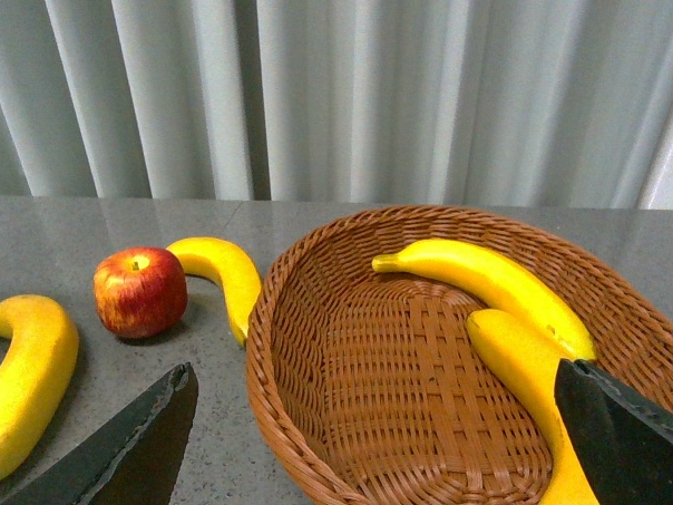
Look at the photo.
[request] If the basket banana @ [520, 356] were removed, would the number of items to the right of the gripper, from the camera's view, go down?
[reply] Yes
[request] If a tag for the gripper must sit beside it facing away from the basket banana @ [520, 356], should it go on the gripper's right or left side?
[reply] Left
